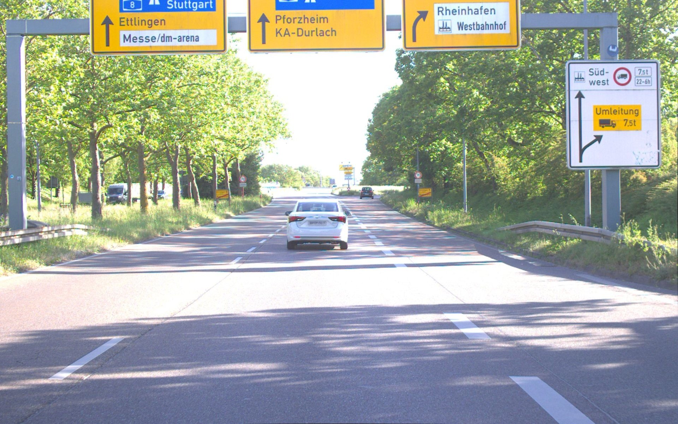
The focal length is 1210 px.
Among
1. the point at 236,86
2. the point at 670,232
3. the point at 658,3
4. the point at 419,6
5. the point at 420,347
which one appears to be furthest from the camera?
the point at 236,86

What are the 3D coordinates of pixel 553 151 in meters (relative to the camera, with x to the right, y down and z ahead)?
(9.40, -2.42, 52.38)

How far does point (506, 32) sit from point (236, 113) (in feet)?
124

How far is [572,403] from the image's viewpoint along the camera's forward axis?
932 centimetres

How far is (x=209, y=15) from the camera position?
3055 cm

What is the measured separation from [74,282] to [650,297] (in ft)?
32.6

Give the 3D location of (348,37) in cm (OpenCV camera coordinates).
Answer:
(30, -426, 3055)

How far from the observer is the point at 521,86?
58.4m

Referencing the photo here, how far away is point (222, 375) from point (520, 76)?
1538 inches

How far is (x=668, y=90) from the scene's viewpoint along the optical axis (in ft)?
101

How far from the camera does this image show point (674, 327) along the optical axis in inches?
586

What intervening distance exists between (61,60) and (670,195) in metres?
19.9

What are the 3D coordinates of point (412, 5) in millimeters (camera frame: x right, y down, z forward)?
(1934, -5086, 30646)

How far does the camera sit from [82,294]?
757 inches

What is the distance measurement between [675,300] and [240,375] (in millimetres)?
10268

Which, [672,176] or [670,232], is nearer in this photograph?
[670,232]

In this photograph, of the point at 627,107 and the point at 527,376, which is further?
the point at 627,107

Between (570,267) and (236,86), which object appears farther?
(236,86)

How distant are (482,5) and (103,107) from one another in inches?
899

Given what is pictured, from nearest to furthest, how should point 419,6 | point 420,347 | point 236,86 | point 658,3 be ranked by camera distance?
1. point 420,347
2. point 419,6
3. point 658,3
4. point 236,86

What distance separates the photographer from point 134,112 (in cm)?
4968

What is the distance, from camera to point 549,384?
10.3 m

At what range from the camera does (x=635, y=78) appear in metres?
30.8
